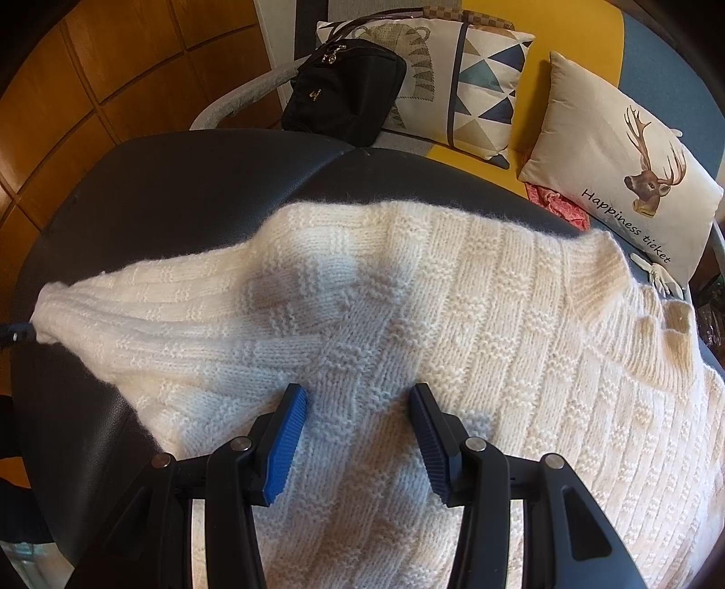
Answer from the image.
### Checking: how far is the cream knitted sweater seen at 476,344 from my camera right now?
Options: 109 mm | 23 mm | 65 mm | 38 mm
109 mm

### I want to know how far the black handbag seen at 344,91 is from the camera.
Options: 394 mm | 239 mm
394 mm

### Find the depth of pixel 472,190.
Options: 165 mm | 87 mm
165 mm

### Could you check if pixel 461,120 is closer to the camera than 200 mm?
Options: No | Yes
No

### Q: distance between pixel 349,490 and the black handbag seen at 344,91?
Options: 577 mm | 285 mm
577 mm

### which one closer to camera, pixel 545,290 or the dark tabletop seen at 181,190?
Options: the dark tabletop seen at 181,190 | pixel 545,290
pixel 545,290

